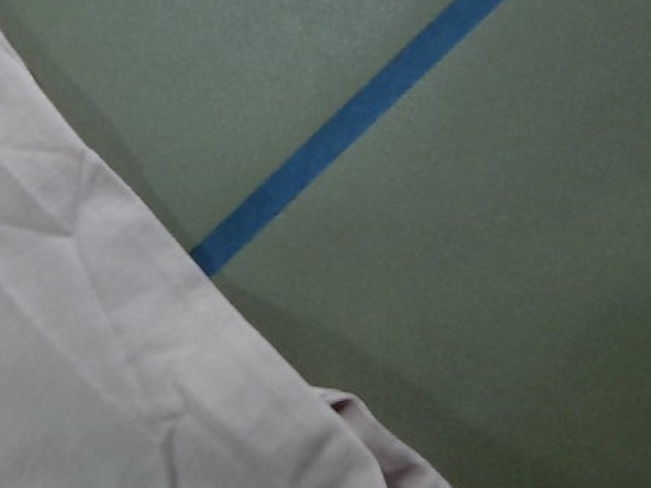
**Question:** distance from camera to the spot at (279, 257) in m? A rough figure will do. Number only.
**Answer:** 0.19

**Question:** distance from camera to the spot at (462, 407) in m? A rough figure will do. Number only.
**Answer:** 0.17

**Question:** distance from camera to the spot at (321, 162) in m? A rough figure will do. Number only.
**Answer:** 0.19

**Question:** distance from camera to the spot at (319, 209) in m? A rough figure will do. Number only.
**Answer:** 0.19

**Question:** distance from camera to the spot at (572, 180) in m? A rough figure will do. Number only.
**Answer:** 0.17

